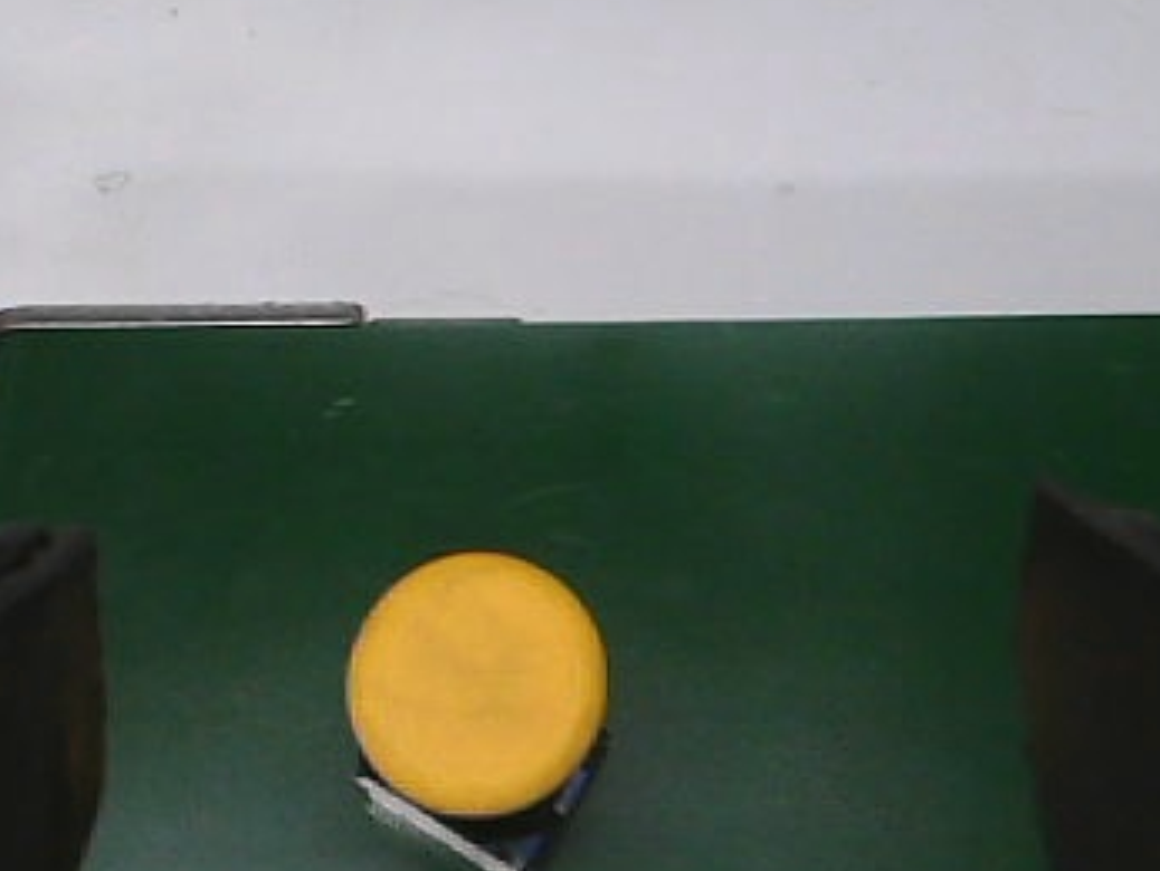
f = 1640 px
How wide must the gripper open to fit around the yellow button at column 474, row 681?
about 1.5 inches
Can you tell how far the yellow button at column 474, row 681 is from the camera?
about 9.8 inches
